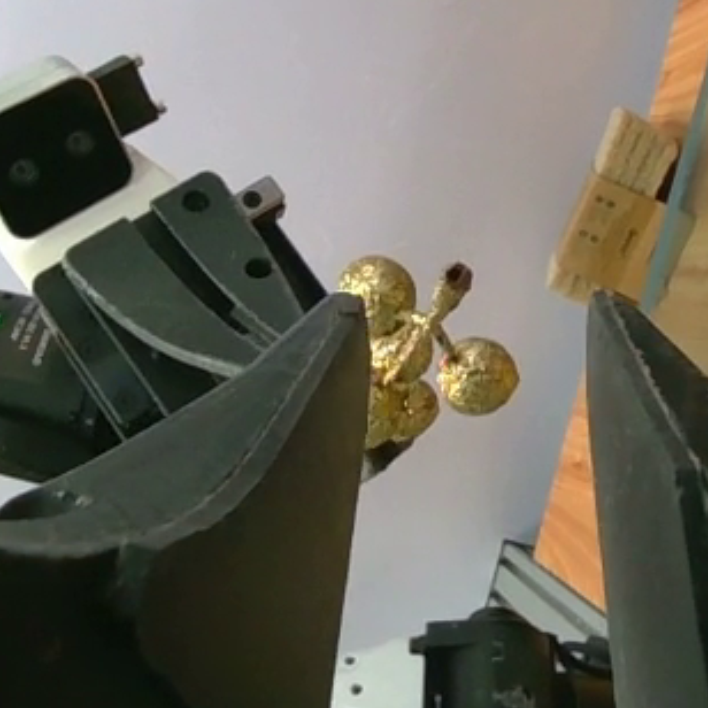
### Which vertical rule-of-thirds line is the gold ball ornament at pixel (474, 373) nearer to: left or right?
Right

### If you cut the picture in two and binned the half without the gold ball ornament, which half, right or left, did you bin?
Left

